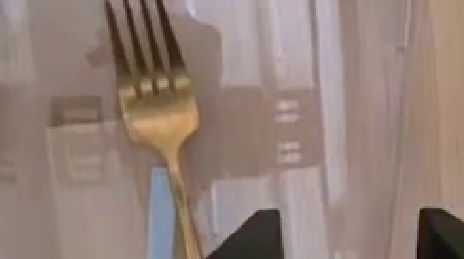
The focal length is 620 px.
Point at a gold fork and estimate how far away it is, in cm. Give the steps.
Location: (158, 95)
Endpoints: (130, 138), (197, 125)
Size in pixels = sqrt((197 - 130)^2 + (138 - 125)^2) = 68 px
Actual size: about 2.3 cm
Depth = focal length * actual size / size in pixels = 620 * 2.3 / 68 = 21.0 cm
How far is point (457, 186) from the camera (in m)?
0.235
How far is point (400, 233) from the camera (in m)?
0.234
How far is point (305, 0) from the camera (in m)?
0.216
